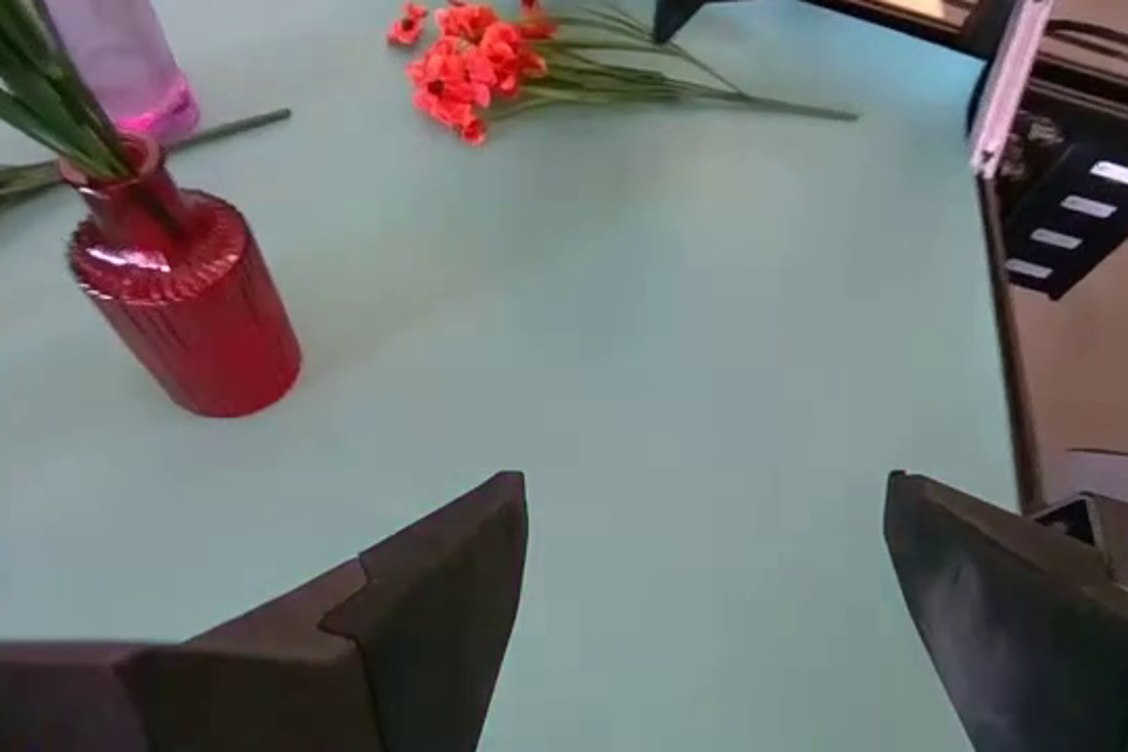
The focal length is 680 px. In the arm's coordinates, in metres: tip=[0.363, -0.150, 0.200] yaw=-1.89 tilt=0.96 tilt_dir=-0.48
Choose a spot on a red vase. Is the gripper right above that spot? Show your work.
Red vase: at (170, 272)
Spot straight below the gripper: (562, 700)
Error right in the image ~ -0.159 m
Error up in the image ~ 0.119 m
Image right, in the arm's axes = (cos(yaw), sin(yaw)) = (cos(-1.89), sin(-1.89)) = (-0.314, -0.949)
Image up, in the arm's axes = (-sin(yaw), cos(yaw)) = (0.949, -0.314)
Move = error right * image right + error up * image up = -0.159 * (-0.314, -0.949) + 0.119 * (0.949, -0.314) = (0.163, 0.114) m
Target = tip + move = (0.363, -0.150) + (0.163, 0.114) = (0.526, -0.036) m
Distance to move = sqrt(0.163**2 + 0.114**2) = 0.199 m
Lined up (within 0.02 m)? 0.199 >= 0.02, so no
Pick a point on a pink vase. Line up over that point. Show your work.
Pink vase: at (109, 30)
Spot straight below the gripper: (562, 700)
Error right in the image ~ -0.253 m
Error up in the image ~ 0.281 m
Image right, in the arm's axes = (cos(yaw), sin(yaw)) = (cos(-1.89), sin(-1.89)) = (-0.314, -0.949)
Image up, in the arm's axes = (-sin(yaw), cos(yaw)) = (0.949, -0.314)
Move = error right * image right + error up * image up = -0.253 * (-0.314, -0.949) + 0.281 * (0.949, -0.314) = (0.346, 0.152) m
Target = tip + move = (0.363, -0.150) + (0.346, 0.152) = (0.709, 0.002) m
Distance to move = sqrt(0.346**2 + 0.152**2) = 0.378 m
Lined up before moving (within 0.02 m)? 0.378 >= 0.02, so no
